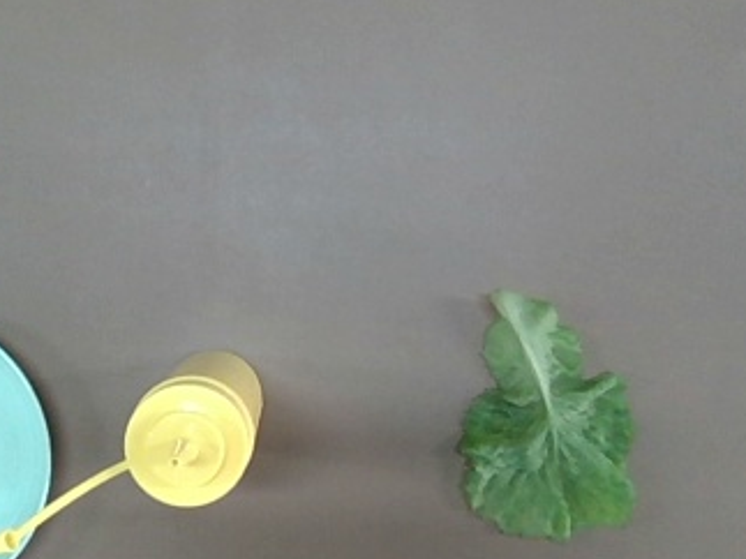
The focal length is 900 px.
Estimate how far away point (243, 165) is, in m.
0.600
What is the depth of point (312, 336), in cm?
60.3
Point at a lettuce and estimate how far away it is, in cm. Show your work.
Position in the image: (548, 435)
Edges: (546, 303), (546, 537)
Apparent span = 537 - 303 = 234 px
Physical span: about 15.6 cm
Distance from the camera = focal length * physical span / apparent span = 900 * 15.6 / 234 = 60.0 cm
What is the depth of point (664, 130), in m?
0.596
